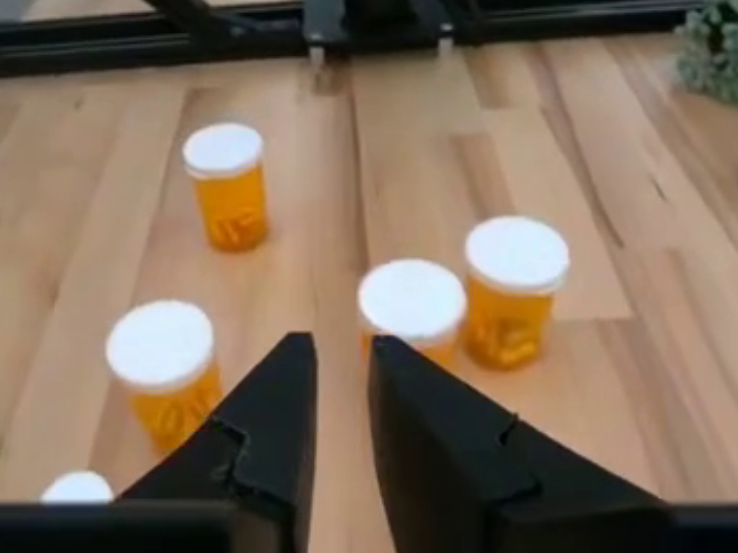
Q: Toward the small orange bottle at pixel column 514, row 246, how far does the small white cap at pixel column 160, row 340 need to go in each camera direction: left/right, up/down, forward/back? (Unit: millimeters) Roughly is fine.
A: 155 millimetres to the right / 39 millimetres up / 23 millimetres forward
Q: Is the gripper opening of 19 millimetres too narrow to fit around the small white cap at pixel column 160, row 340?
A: yes
